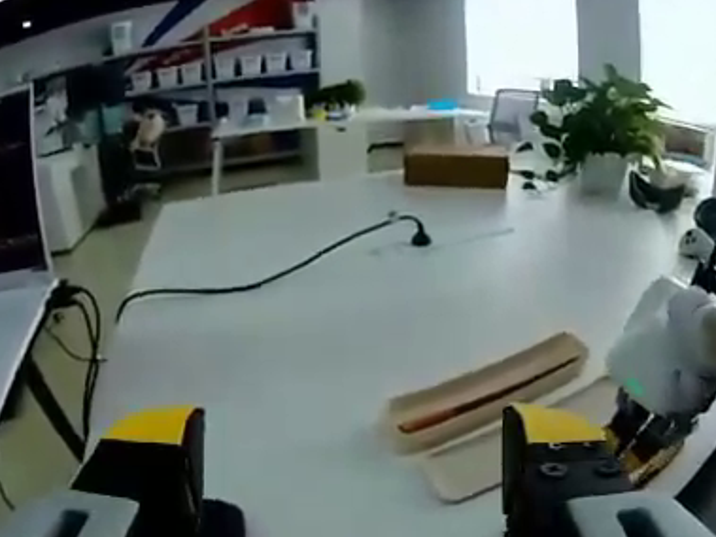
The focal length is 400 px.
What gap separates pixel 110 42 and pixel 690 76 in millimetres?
7072

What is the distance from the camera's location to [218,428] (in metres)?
0.364

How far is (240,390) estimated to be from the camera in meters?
0.417

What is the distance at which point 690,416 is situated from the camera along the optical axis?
0.644 feet

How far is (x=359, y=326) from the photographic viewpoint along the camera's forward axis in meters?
0.517

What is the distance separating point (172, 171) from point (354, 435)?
5716 millimetres

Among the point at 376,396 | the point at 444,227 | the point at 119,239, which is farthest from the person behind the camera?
the point at 119,239

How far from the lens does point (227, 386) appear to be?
422 mm

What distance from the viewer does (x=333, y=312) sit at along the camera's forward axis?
549 mm

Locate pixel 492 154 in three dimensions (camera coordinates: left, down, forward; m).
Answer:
(-0.380, -0.319, 1.056)

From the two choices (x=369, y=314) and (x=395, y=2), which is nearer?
(x=369, y=314)

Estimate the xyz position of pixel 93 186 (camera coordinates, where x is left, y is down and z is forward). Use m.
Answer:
(3.202, -0.901, 3.986)

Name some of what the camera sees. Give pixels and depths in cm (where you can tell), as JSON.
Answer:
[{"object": "potted plant", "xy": [603, 127], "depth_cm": 91.3}, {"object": "black cable", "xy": [252, 284]}]

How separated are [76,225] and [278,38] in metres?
4.024

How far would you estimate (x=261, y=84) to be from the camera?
18.164ft

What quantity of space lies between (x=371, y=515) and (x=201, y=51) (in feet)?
20.917

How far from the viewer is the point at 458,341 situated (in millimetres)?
468

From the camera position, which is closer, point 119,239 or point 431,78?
point 119,239
